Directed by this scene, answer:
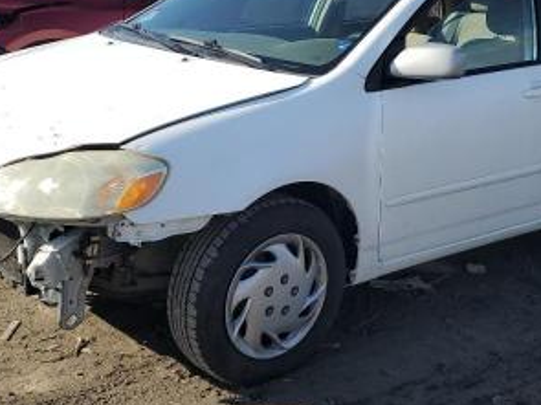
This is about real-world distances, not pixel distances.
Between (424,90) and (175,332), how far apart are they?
4.64ft

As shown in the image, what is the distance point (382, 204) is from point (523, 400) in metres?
0.95

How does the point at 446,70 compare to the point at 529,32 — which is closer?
the point at 446,70

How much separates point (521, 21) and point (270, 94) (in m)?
1.57

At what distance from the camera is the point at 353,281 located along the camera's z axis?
3838 mm

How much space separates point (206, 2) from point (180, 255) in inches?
66.9

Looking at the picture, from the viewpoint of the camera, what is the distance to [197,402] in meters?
3.54

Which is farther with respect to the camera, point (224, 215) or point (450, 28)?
point (450, 28)

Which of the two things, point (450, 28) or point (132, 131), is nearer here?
point (132, 131)

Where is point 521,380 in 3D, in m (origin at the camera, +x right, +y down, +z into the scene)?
(1.03, 0.73, 3.78)

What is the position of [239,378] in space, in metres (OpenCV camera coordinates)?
(-0.11, 0.66, 3.56)

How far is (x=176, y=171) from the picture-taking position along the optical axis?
3196mm

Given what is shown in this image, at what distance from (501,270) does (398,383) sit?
1432 millimetres

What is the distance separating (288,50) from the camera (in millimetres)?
3903

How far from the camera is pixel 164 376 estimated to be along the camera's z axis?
3708mm

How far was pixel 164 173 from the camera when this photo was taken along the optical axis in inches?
125

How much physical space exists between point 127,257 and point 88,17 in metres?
4.12

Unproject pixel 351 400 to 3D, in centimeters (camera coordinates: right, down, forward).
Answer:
(31, 76, 357)

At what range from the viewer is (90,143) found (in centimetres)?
328

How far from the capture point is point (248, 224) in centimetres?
336

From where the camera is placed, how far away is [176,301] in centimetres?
339
